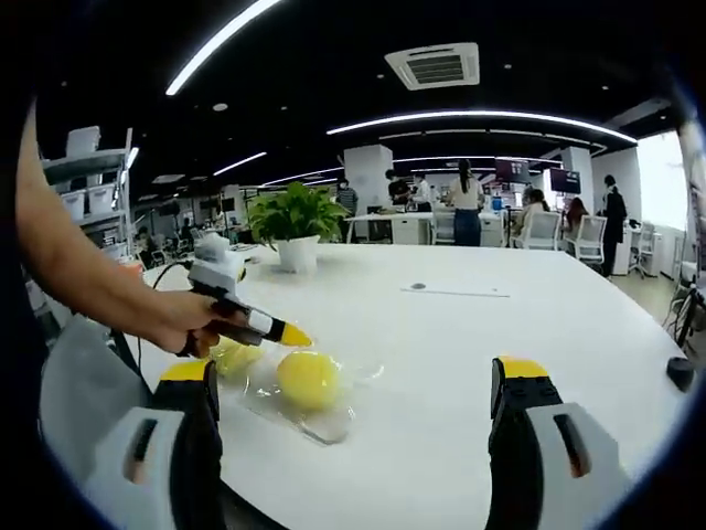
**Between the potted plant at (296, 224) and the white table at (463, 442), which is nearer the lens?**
the white table

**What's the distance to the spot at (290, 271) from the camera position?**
It's roughly 84.4 cm from the lens.

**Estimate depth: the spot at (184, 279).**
It's about 87.7 cm away.

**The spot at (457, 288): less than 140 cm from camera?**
Yes

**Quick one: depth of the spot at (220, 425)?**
19.3 cm, roughly.

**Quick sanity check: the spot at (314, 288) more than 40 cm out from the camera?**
Yes

